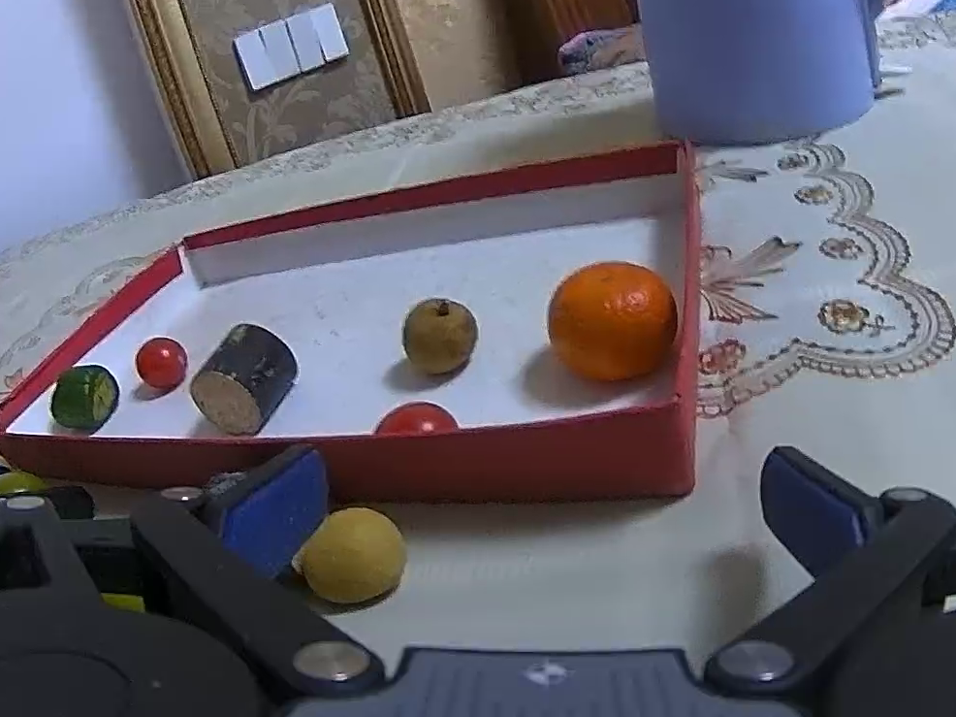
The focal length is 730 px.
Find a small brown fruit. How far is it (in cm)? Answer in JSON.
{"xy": [437, 330], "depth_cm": 26.3}
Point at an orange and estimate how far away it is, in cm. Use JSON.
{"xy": [610, 312], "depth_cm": 23.3}
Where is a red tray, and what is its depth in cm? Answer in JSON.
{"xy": [330, 277], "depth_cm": 38.7}
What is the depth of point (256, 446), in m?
0.21
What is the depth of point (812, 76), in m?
0.40
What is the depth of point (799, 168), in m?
0.37
